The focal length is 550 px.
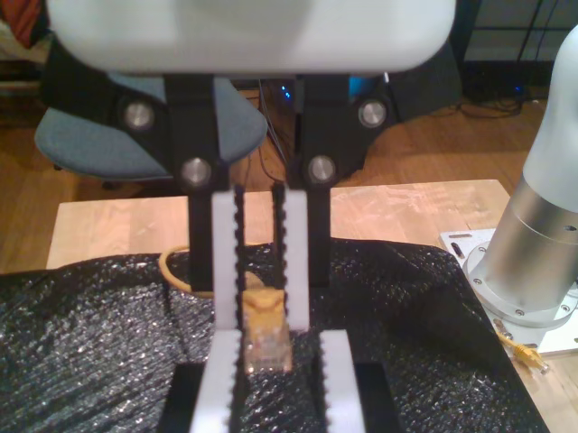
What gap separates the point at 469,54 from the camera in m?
2.618

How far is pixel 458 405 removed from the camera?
1.389ft

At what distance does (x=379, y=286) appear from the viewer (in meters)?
0.506

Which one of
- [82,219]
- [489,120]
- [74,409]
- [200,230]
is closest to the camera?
[200,230]

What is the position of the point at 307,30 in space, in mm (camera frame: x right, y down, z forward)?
(4, -39, 114)

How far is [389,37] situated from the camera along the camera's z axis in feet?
0.380

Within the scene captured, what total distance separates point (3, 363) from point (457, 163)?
201.0 cm

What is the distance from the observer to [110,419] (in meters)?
0.397

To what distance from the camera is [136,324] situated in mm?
452

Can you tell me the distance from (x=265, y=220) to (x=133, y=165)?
0.541 m

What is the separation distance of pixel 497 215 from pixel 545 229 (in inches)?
8.20

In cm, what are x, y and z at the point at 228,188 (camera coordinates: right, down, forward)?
(-1.6, -0.8, 13.8)

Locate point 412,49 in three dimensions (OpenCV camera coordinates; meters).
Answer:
(0.026, -0.037, 0.118)

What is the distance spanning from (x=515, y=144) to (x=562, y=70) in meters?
2.021

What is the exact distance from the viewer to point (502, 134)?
237.9cm

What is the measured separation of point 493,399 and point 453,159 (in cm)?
189.4

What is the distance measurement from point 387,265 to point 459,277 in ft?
0.223

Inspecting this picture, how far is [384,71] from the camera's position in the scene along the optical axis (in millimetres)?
125

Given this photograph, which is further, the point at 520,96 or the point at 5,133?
the point at 520,96

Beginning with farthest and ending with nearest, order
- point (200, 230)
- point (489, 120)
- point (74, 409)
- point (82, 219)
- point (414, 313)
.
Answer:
1. point (489, 120)
2. point (82, 219)
3. point (414, 313)
4. point (74, 409)
5. point (200, 230)

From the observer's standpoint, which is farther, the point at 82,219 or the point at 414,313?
the point at 82,219

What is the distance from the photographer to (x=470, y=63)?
2645mm
